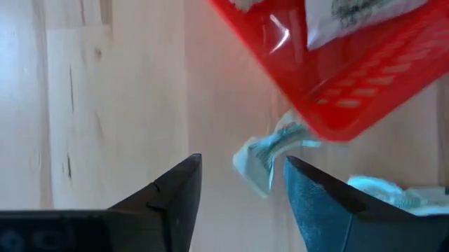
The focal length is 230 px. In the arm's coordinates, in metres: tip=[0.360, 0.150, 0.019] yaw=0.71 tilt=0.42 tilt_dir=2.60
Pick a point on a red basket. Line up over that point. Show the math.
Red basket: pixel (346, 80)
Going straight down, the gripper lands at: (247, 166)
Gap right in the picture ≈ 0.045 m
Gap up in the picture ≈ 0.040 m
Picture right, in the arm's axes = (cos(yaw), sin(yaw)) = (cos(0.71), sin(0.71)) = (0.758, 0.652)
Picture up, in the arm's axes = (-sin(yaw), cos(yaw)) = (-0.652, 0.758)
Move = gap right * picture right + gap up * picture up = 0.045 * (0.758, 0.652) + 0.040 * (-0.652, 0.758) = (0.008, 0.060) m
Goal = tip + move = (0.360, 0.150) + (0.008, 0.060) = (0.368, 0.210) m
Distance to move = sqrt(0.008^2 + 0.060^2) = 0.061 m
Lined up to begin with (within 0.02 m)? 0.061 >= 0.02, so no
